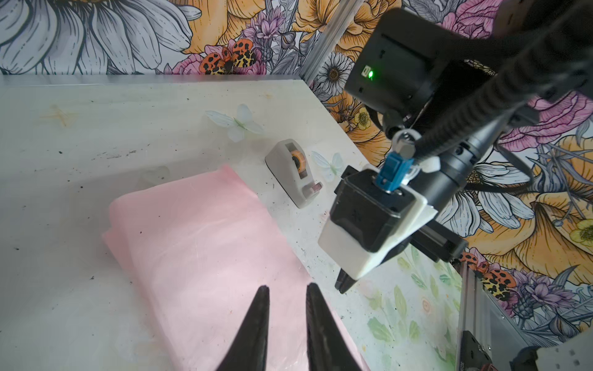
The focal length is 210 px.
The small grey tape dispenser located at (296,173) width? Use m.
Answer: 0.064 m
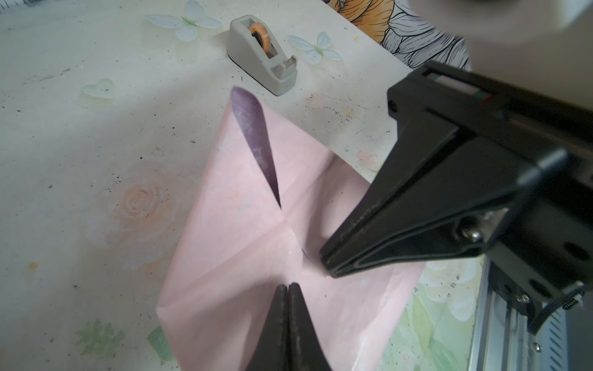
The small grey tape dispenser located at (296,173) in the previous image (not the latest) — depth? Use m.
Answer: 0.381 m
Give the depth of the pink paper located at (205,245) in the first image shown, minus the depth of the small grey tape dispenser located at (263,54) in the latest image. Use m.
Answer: -0.114 m
